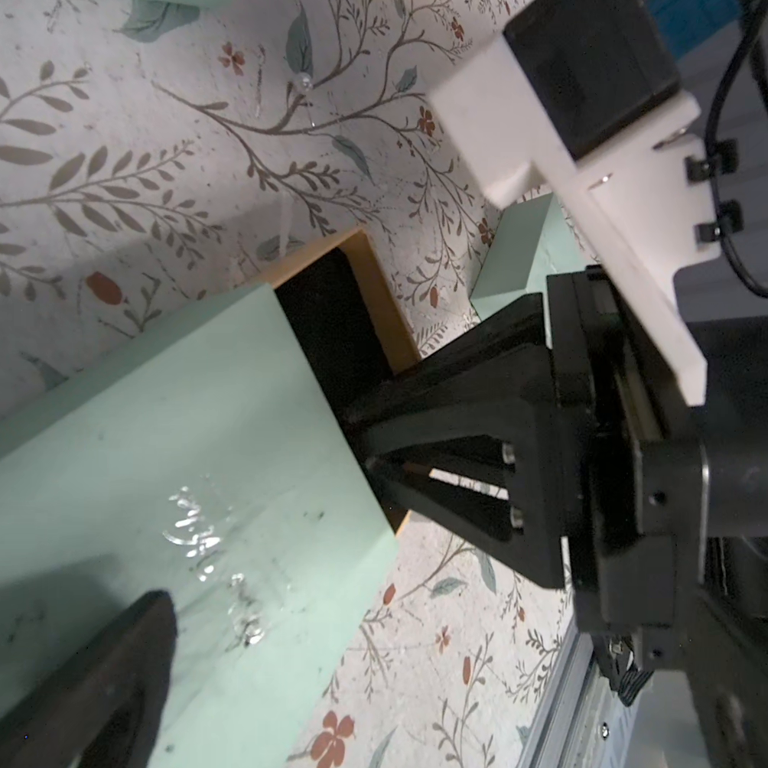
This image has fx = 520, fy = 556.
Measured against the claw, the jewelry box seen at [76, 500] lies left.
